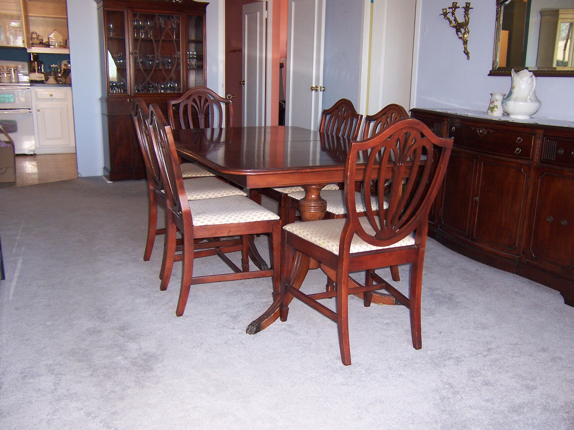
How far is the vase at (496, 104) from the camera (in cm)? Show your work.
Opposite edges: (498, 92), (494, 116)
Physical size ≈ 15.0 cm
Apparent size = √((498 − 494)² + (116 − 92)²) = 24 px
Focal length ≈ 550 px
Distance = focal length × physical size / apparent size = 550 × 15.0 / 24 = 343.8 cm
